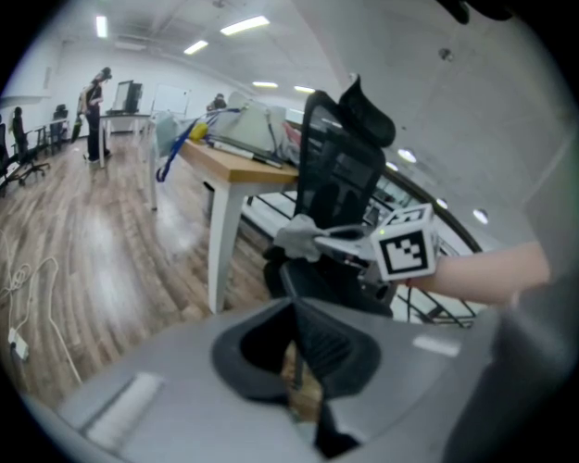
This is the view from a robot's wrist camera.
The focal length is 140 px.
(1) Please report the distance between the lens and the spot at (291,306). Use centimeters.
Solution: Its depth is about 10.1 centimeters.
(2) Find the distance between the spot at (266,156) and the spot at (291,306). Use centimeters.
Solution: My estimate is 37.5 centimeters.
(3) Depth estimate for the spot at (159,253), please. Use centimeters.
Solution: 74.1 centimeters, roughly.
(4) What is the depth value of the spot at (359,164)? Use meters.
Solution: Approximately 0.488 meters.
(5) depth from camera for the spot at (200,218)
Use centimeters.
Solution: Around 115.6 centimeters.
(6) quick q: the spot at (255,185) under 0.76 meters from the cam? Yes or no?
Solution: Yes.
